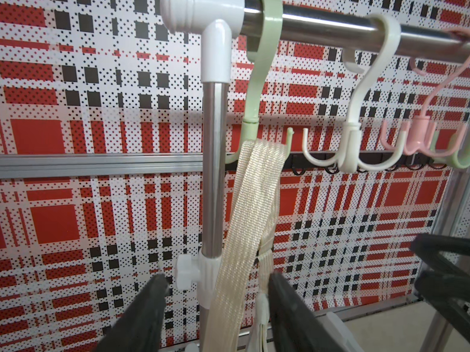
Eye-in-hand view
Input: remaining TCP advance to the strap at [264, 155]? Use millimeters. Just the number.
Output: 73
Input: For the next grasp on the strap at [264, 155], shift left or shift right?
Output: right
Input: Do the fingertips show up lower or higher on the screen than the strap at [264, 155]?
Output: lower
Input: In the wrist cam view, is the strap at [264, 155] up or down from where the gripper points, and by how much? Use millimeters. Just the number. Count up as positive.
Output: 30
